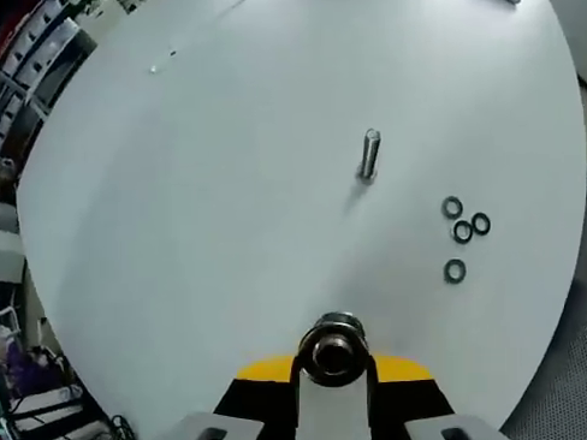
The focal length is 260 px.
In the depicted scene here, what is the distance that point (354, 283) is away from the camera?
18.1 cm

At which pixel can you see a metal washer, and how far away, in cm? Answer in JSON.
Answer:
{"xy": [337, 352], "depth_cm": 10.8}

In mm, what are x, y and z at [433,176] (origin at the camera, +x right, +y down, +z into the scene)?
(114, -39, 186)

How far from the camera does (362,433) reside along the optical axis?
0.489ft

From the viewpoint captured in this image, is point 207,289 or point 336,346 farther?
point 207,289

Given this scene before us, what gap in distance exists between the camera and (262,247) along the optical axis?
0.661ft

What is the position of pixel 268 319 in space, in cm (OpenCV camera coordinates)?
(-2.1, 7.7, 18.7)

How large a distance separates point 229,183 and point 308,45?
0.618 ft

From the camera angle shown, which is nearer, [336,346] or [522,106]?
[336,346]

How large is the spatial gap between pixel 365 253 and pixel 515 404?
0.719 ft

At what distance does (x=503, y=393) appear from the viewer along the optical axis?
0.413 feet

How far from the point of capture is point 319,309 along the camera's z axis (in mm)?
182

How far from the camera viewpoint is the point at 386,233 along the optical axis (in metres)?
0.184

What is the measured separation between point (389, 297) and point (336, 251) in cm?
5.3

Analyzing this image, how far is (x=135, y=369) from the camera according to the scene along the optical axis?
8.01 inches

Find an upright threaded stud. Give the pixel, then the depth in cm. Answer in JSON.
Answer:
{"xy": [371, 152], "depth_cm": 15.5}

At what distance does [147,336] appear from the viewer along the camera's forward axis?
20.8cm

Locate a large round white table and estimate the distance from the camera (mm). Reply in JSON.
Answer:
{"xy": [229, 168], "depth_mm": 225}

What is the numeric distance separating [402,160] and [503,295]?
0.477 feet

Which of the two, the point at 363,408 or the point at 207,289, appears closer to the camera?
the point at 363,408
